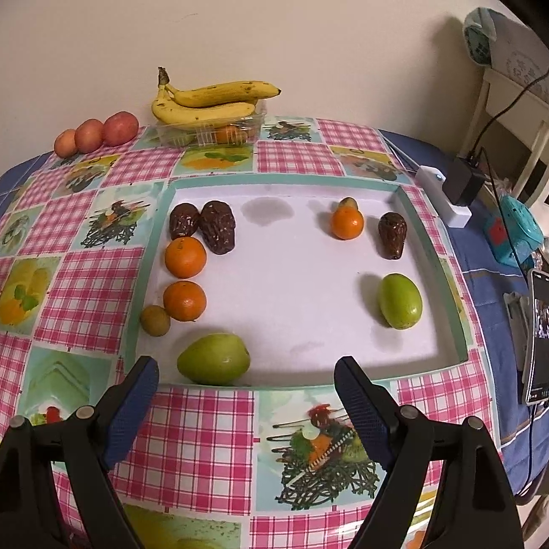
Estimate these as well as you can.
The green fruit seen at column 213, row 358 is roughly 37 millimeters across.
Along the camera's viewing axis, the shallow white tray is 222 millimeters out.
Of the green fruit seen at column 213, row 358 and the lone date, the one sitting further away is the lone date.
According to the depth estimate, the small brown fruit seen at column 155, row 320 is 202 millimeters from the camera.
